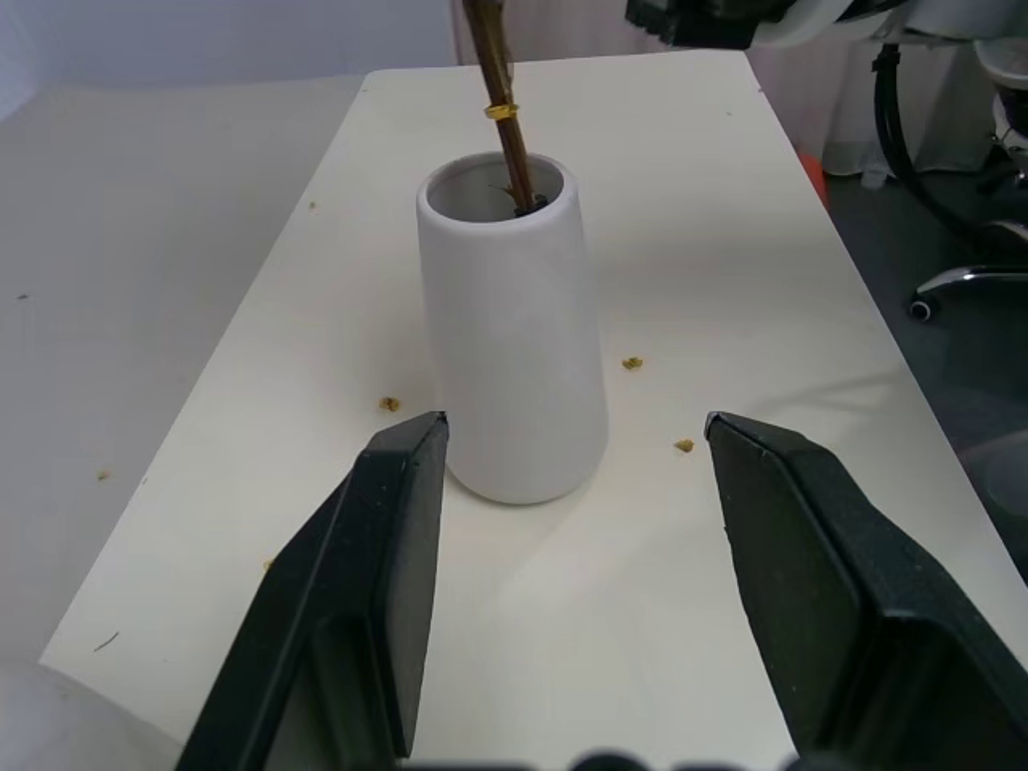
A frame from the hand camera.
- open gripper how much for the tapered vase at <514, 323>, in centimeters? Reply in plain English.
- The estimated width of the tapered vase at <514, 323> is 6.0 centimeters.
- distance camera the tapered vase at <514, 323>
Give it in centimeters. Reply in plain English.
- The camera is separated from the tapered vase at <514, 323> by 20.2 centimeters.
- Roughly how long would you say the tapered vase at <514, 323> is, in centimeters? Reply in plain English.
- The longest measurement of the tapered vase at <514, 323> is around 13.0 centimeters.
